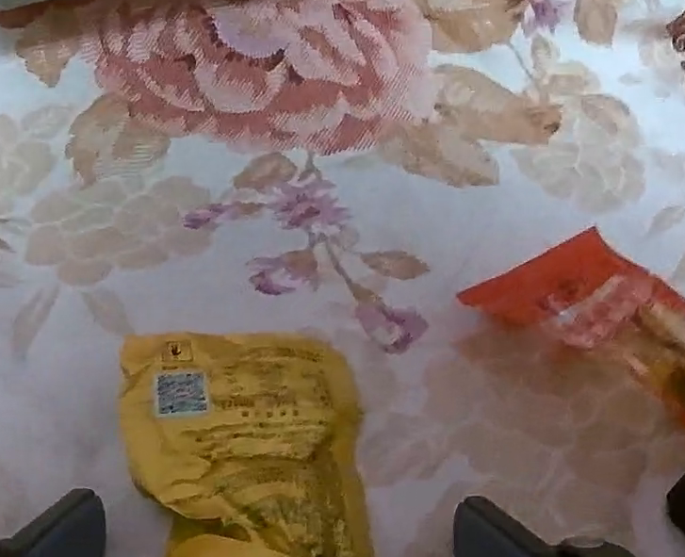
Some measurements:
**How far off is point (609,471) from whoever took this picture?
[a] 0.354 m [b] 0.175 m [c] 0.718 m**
b

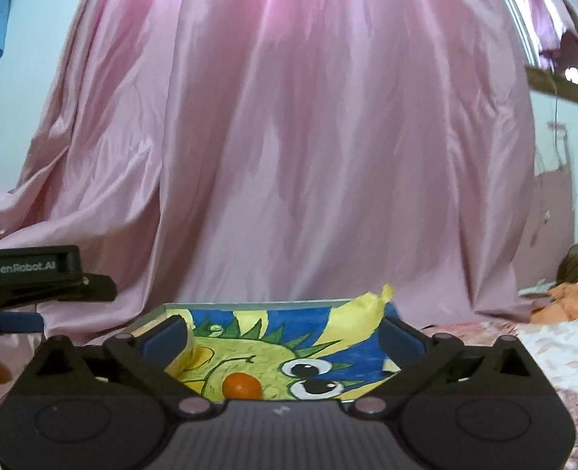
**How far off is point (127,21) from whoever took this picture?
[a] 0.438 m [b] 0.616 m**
a

